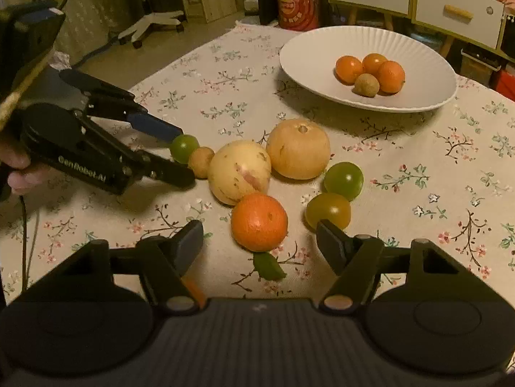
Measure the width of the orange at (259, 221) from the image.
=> around 3.7 cm
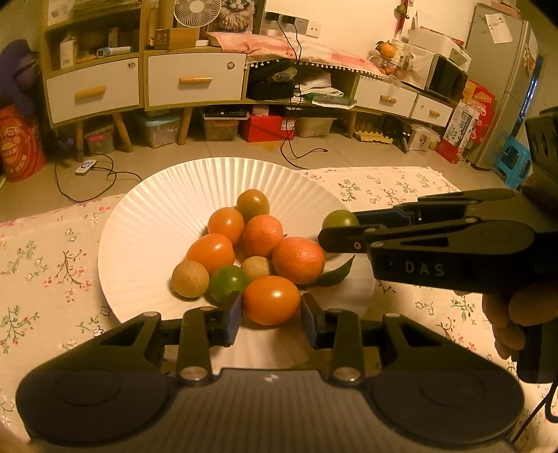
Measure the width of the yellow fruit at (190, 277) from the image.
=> around 2.5 cm
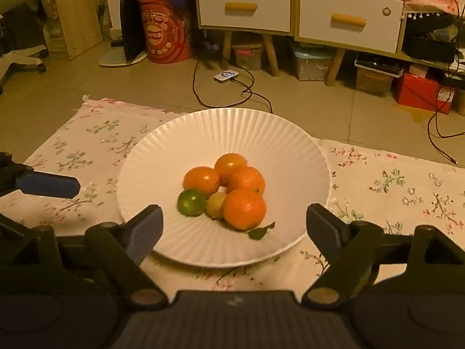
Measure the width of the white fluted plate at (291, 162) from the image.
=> around 20.7 cm
